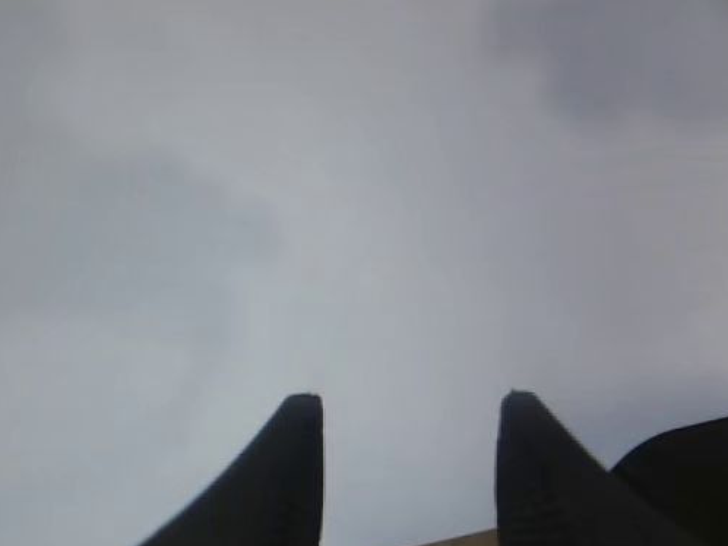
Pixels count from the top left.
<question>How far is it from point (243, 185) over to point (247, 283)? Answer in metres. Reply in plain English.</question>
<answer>Point (243, 185) and point (247, 283) sit about 0.043 metres from each other.</answer>
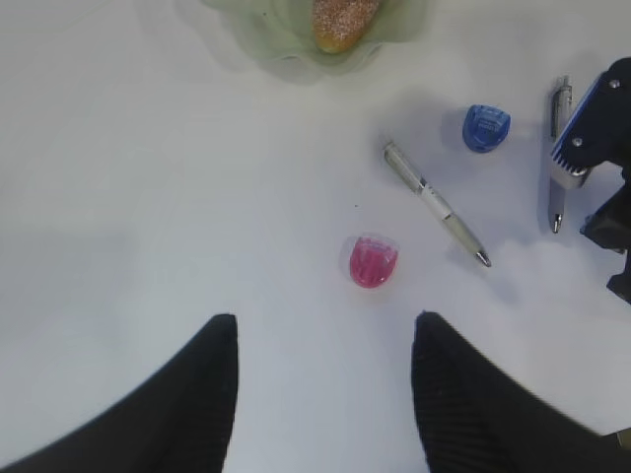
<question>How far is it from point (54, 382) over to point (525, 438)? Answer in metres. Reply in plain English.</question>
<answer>Point (54, 382) and point (525, 438) sit about 0.427 metres from each other.</answer>
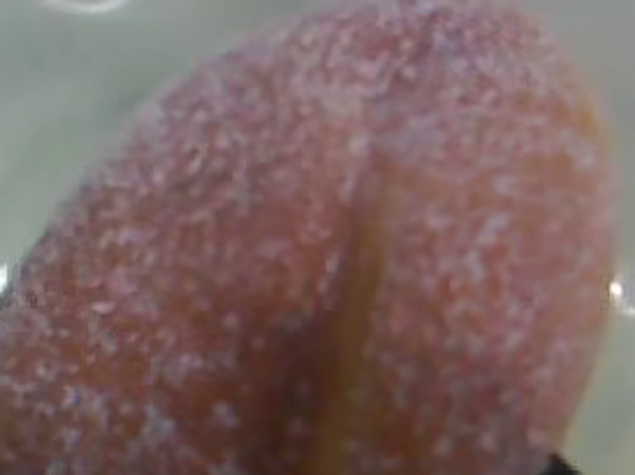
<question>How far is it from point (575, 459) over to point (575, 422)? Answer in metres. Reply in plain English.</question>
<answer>Point (575, 459) and point (575, 422) sit about 0.006 metres from each other.</answer>
